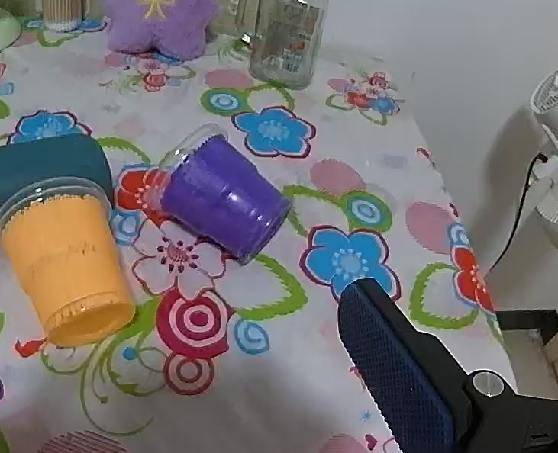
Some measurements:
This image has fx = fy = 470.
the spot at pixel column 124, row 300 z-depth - 24 cm
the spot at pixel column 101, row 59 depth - 50 cm
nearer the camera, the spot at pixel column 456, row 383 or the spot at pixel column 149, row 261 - the spot at pixel column 456, row 383
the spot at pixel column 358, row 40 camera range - 66 cm
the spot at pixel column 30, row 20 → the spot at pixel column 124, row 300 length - 53 cm
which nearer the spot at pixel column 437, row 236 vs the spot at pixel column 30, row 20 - the spot at pixel column 437, row 236
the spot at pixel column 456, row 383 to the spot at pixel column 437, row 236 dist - 34 cm
